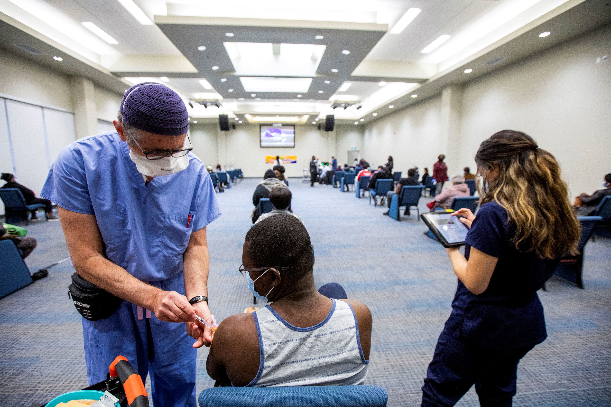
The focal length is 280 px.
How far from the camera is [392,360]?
1958 mm

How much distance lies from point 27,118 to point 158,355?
9.48 meters

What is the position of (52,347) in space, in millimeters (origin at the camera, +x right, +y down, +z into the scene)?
(-1942, 1107, 2133)

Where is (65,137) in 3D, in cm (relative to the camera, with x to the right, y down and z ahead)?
(-736, -204, 855)

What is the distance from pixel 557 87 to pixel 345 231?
580cm

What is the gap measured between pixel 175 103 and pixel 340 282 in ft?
9.02

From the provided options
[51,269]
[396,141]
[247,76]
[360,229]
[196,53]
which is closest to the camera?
[51,269]

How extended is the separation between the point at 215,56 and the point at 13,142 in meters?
5.41

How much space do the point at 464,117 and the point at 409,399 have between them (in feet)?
33.0

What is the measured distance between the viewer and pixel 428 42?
7.24 meters

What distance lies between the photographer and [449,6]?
18.0 ft

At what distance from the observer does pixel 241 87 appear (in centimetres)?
1012

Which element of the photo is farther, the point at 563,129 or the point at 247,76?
the point at 247,76

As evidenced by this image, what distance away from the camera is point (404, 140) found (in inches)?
541

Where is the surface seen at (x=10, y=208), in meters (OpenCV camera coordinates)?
(-6.08, 0.10, 5.74)

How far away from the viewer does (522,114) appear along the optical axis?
705 cm

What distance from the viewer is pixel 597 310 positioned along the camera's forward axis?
258 cm

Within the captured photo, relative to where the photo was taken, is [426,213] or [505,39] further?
[505,39]

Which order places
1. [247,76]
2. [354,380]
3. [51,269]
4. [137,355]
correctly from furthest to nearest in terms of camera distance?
1. [247,76]
2. [51,269]
3. [137,355]
4. [354,380]

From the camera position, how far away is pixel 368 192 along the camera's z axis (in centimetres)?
1145

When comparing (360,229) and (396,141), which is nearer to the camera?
(360,229)

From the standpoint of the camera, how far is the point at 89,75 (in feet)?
28.0

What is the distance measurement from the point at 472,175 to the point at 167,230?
8997 millimetres
